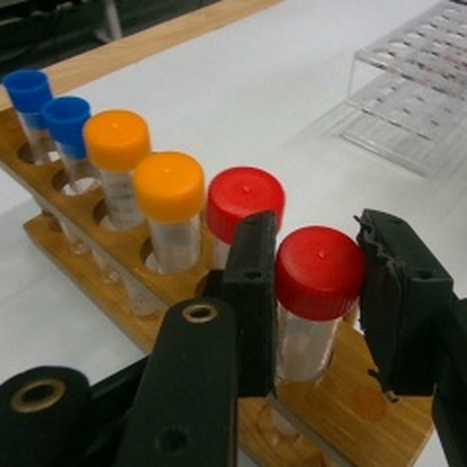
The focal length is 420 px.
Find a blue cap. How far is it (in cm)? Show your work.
Location: (65, 111)
Edges: (65, 98), (65, 152)
Apparent span = 152 - 98 = 54 px
True span ≈ 2.0 cm
Distance = focal length · true span / apparent span = 420 · 2.0 / 54 = 15.6 cm
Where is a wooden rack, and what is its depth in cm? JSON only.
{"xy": [362, 431], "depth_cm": 11.7}
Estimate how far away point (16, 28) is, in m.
1.854
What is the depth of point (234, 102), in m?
0.385
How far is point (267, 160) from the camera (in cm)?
33.0
